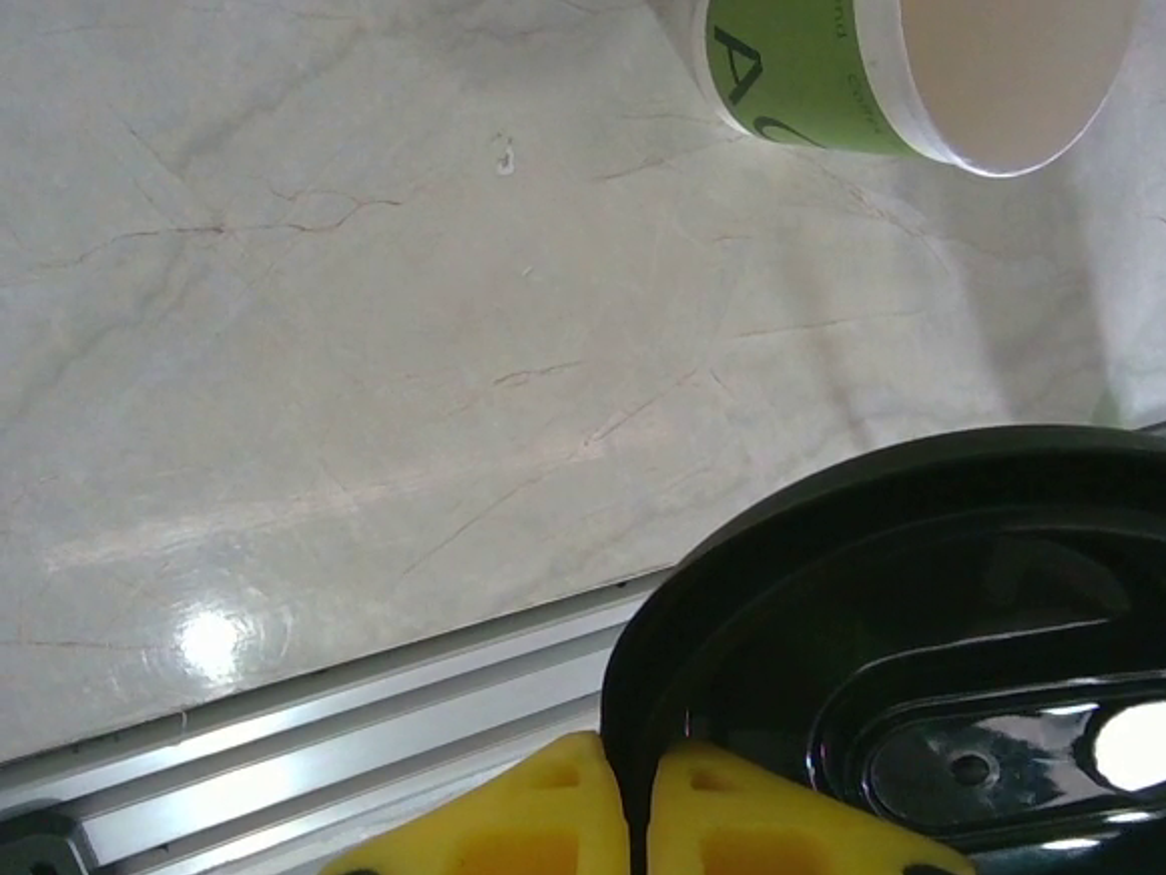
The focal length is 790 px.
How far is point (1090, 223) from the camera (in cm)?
38.3
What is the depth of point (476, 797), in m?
0.075
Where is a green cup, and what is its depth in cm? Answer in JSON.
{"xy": [974, 85], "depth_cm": 19.3}
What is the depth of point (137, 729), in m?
0.260
